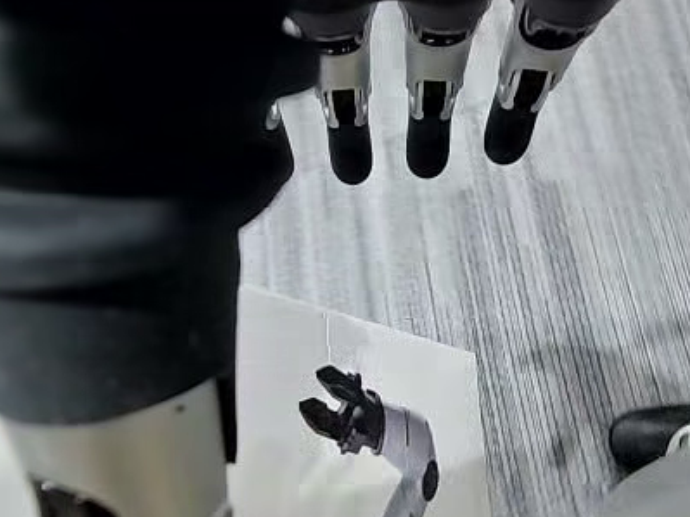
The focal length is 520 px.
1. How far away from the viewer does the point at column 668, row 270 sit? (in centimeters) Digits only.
49.2
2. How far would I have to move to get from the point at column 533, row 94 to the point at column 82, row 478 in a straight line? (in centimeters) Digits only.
13.4
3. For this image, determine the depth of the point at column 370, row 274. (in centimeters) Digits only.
65.6
